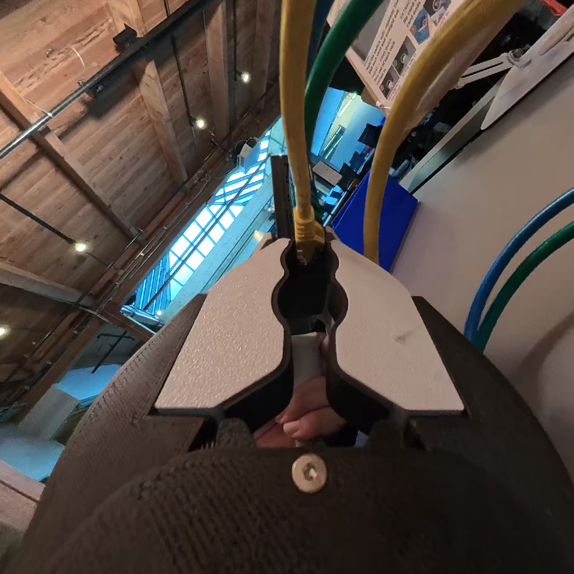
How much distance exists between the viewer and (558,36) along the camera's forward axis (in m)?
0.302

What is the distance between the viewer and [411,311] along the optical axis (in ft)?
0.285

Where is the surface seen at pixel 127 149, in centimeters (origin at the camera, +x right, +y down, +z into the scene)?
(-206.1, -182.7, 399.4)

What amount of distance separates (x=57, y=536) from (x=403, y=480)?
54 millimetres

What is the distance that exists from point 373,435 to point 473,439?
20 millimetres

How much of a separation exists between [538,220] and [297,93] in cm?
12.9

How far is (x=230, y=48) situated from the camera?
4.387 m

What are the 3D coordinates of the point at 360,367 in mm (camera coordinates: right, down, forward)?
(18, 19, 73)

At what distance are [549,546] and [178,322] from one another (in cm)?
8.6

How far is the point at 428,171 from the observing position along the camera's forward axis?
0.559 m

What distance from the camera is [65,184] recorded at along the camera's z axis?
3.526 meters

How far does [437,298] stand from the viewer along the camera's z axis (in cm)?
26.3

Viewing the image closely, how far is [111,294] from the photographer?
5.232 meters

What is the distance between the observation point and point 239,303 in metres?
0.093

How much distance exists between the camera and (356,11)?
62mm

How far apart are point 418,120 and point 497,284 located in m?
0.313

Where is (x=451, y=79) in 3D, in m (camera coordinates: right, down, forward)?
(0.197, -0.249, 0.325)

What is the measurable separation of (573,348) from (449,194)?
31.3 centimetres
